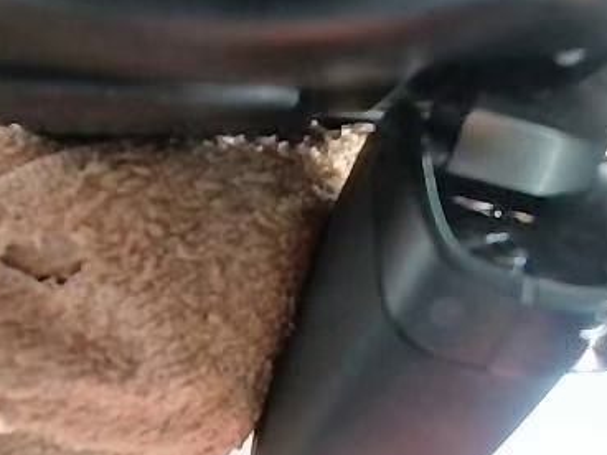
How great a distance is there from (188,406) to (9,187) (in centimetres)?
4.4

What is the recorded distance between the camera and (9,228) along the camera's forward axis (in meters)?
0.073

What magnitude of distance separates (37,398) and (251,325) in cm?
3.6

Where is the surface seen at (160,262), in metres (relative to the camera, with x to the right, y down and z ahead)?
(-0.022, 0.005, 0.074)

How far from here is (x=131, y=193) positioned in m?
0.073

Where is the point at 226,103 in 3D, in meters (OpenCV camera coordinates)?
(-0.010, -0.015, 0.064)

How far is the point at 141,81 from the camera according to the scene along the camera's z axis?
59 mm

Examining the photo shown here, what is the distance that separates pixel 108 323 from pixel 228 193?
1.08 inches

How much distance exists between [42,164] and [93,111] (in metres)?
0.015

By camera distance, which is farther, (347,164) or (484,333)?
(347,164)

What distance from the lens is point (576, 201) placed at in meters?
0.066

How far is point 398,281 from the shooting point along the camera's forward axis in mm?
64

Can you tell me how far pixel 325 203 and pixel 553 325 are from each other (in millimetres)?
37

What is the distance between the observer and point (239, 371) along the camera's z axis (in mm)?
77

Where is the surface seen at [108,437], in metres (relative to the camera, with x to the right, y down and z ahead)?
(-0.032, 0.035, 0.076)

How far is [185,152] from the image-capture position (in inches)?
2.94

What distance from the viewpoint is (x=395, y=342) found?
65 mm

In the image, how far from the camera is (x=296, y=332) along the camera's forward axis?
78 millimetres

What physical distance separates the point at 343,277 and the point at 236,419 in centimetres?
3.1
